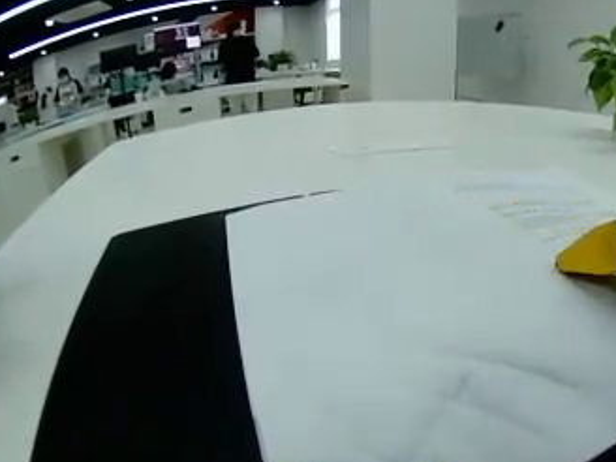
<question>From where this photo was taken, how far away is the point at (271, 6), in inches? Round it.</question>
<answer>253 in</answer>
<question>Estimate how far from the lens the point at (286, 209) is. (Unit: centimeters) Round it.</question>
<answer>33 cm</answer>
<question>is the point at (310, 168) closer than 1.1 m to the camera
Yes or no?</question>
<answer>yes</answer>
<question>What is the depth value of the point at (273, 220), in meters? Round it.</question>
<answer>0.31 m</answer>
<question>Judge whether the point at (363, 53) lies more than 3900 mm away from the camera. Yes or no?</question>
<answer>no</answer>
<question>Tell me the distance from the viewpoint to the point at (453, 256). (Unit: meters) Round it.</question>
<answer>0.23 m</answer>
